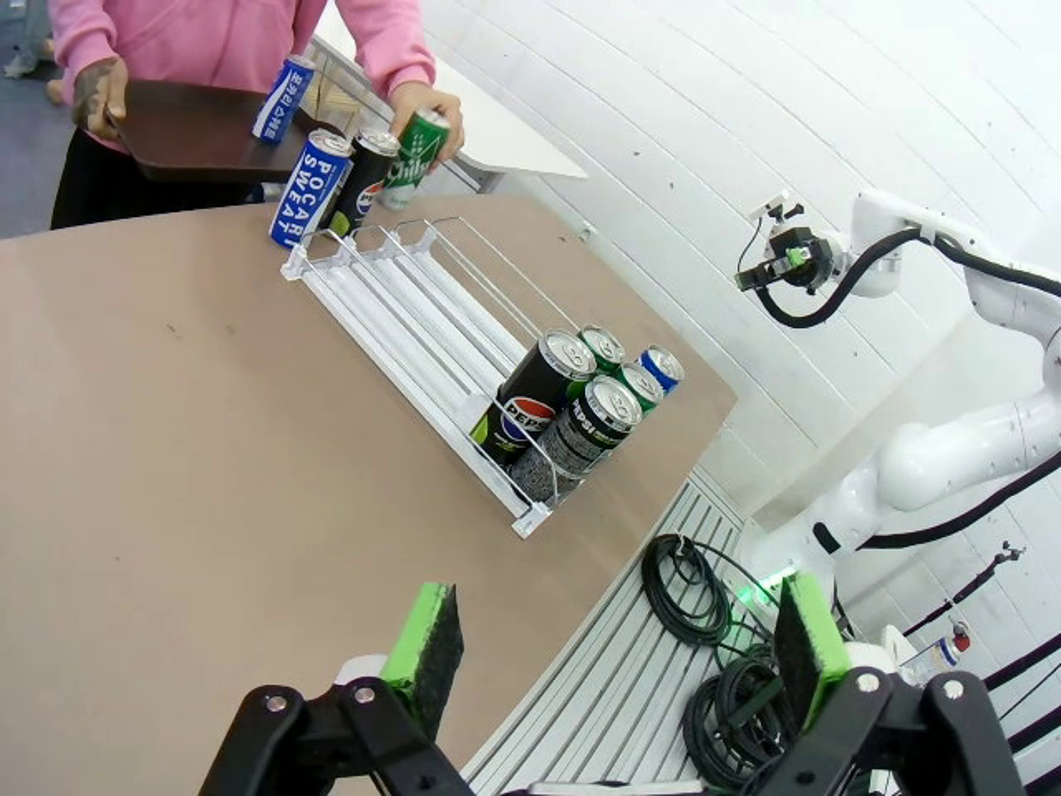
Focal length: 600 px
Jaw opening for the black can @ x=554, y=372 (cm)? about 5.2 cm
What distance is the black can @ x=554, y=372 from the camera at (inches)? about 19.6 in
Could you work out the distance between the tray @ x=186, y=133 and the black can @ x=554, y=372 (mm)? about 597 mm
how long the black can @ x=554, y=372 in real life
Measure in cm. about 13.4 cm
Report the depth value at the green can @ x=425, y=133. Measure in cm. about 66.5 cm
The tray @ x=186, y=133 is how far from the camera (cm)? about 64.5 cm
